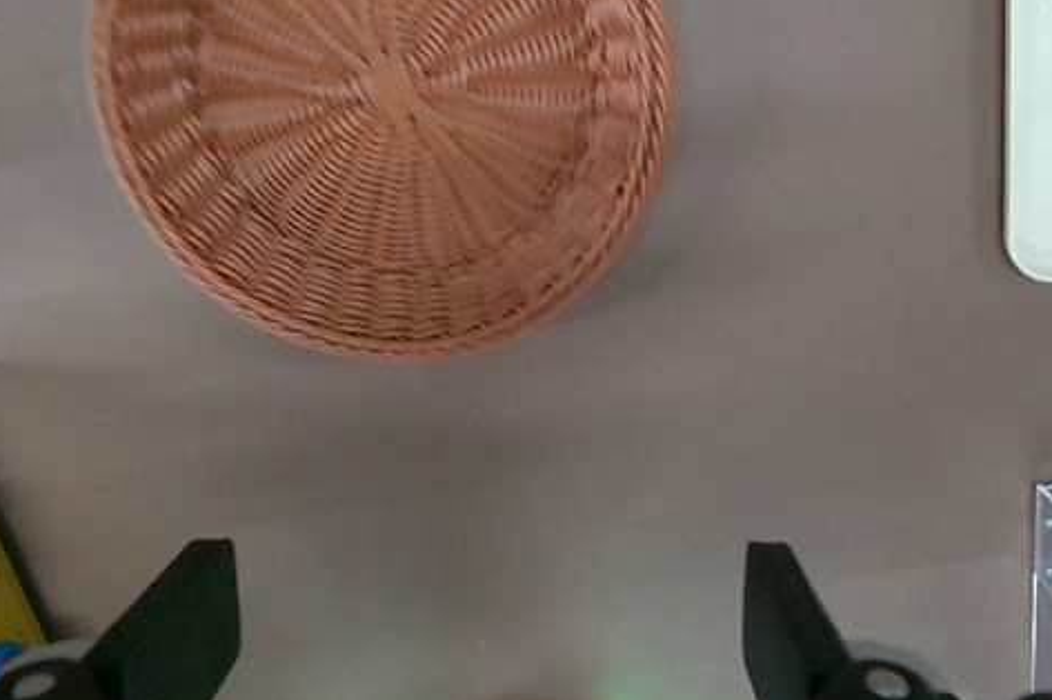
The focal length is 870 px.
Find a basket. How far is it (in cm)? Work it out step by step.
Position in the image: (592, 212)
Edges: (90, 65), (670, 65)
Size in pixels = 670 - 90 = 580 px
Real size: about 28.8 cm
Depth = focal length * real size / size in pixels = 870 * 28.8 / 580 = 43.2 cm
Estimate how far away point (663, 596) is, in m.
0.613
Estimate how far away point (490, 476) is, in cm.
57.5
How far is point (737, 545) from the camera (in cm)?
59.9
